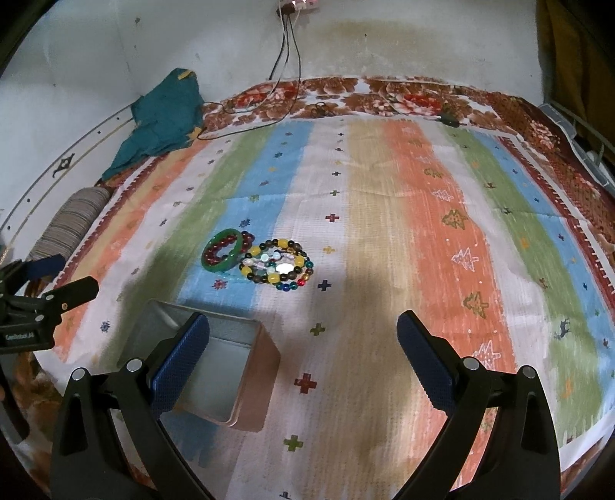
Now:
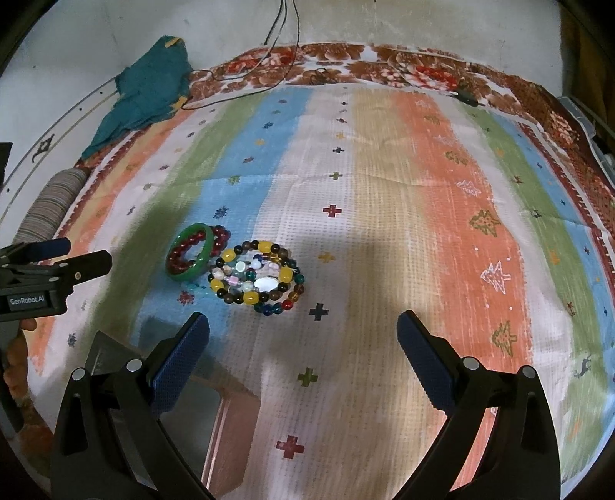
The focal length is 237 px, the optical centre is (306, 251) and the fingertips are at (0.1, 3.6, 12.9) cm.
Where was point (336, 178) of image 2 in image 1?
[335, 194]
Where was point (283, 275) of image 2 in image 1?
[297, 261]
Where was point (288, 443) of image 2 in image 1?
[304, 380]
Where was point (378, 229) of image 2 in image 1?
[367, 228]
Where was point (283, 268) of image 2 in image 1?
[297, 256]
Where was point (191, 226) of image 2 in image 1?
[222, 232]
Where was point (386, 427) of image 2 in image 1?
[381, 367]
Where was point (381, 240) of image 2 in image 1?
[369, 236]
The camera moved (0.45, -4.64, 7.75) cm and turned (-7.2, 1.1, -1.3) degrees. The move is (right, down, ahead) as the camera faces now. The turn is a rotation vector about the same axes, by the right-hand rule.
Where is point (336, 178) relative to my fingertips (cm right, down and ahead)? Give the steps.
Same point in image 1: (335, 194)
Lens distortion: too large to triangulate
Depth by eye ≈ 28.7 cm
Right of the camera ≈ 3.7 cm
Down from the camera ≈ -9.2 cm
From the fingertips = (right, down, depth) − fingertips = (3.7, -9.2, 28.7) − (0.1, 3.6, 12.9) = (3.6, -12.8, 15.8) cm
Between the fingers? no
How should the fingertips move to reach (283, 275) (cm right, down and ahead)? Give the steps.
Same point in image 1: (297, 261)
Lens distortion: small
Without the rotation = (297, 261) rotated by (7.2, -1.1, 1.3) degrees = (293, 231)
Disparity in y = 231 − 275 = -44 px
Pixels from centre = 231 − 251 = -20 px
Depth = (focal length × move down − pixels from centre × move ahead) ÷ disparity = (237 × (-4.64) − (-20) × 7.75) ÷ (-44) = (-1099.68 − (-155)) ÷ (-44) = -944.68 ÷ (-44) = 21.5 cm
Right of the camera = (x − centre x) × depth ÷ focal length = (283 − 306) × 21.5 ÷ 237 = -2.1 cm
Down from the camera = (y − centre y) × depth ÷ focal length = (275 − 251) × 21.5 ÷ 237 = 2.2 cm
From the fingertips = (right, down, depth) − fingertips = (-2.1, 2.2, 21.5) − (0.1, 3.6, 12.9) = (-2.2, -1.4, 8.6) cm
Between the fingers? no
